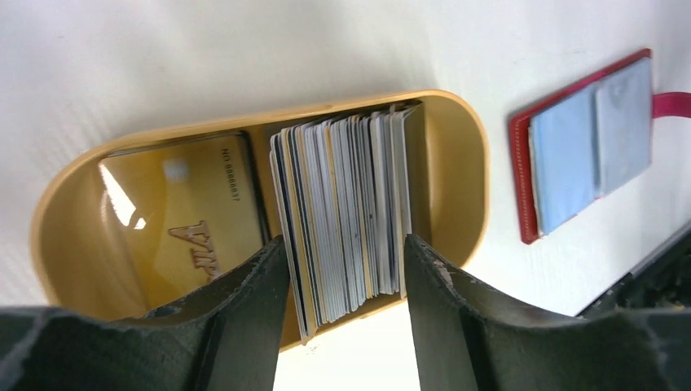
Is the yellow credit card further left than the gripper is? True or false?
true
